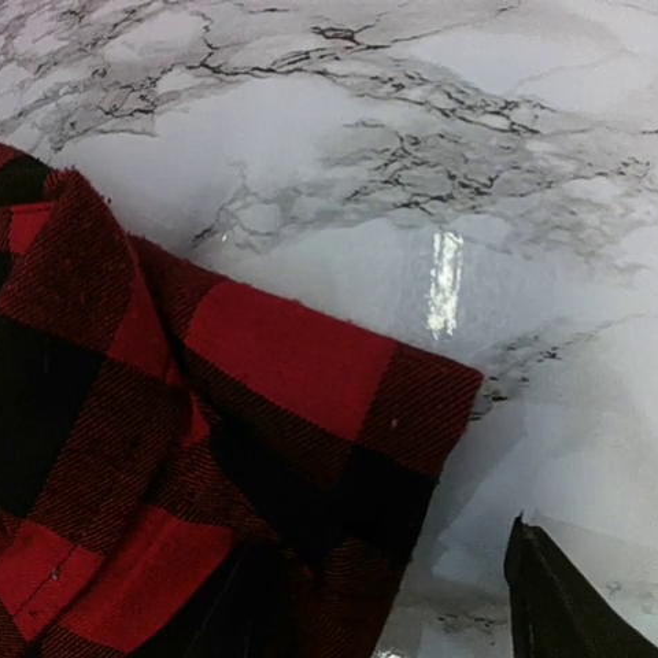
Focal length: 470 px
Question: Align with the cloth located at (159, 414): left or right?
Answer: Left.

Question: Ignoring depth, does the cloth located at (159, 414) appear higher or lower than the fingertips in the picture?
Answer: Higher.

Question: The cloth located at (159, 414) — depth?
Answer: Approx. 0.084 meters.

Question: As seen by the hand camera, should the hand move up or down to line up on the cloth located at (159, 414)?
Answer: Up.

